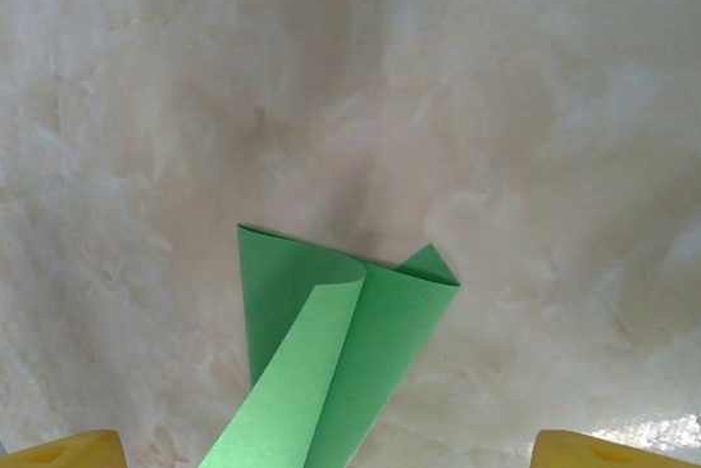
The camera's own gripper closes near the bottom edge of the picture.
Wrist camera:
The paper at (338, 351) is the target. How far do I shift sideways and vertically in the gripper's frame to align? right: 0.4 cm; down: 2.0 cm
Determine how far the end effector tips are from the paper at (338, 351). 6.5 cm
